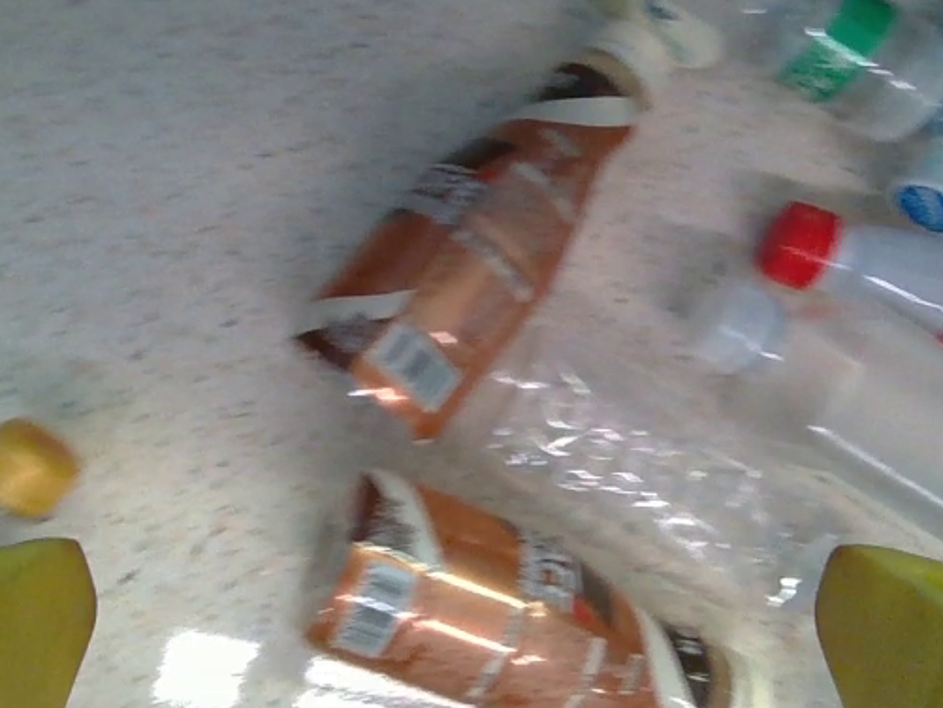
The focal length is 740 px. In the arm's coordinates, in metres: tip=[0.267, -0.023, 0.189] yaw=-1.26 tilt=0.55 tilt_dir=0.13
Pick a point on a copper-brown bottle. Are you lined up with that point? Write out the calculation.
Copper-brown bottle: at (452, 601)
Spot straight below the gripper: (403, 440)
Offset right in the image: about 0.012 m
Offset up in the image: about -0.040 m
Image right, in the arm's axes = (cos(yaw), sin(yaw)) = (cos(-1.26), sin(-1.26)) = (0.306, -0.952)
Image up, in the arm's axes = (-sin(yaw), cos(yaw)) = (0.952, 0.306)
Move = offset right * image right + offset up * image up = 0.012 * (0.306, -0.952) + (-0.040) * (0.952, 0.306) = (-0.034, -0.024) m
New position = tip + move = (0.267, -0.023) + (-0.034, -0.024) = (0.233, -0.047) m
Distance to move = sqrt((-0.034)^2 + (-0.024)^2) = 0.042 m
Lined up (within 0.02 m)? 0.042 >= 0.02, so no
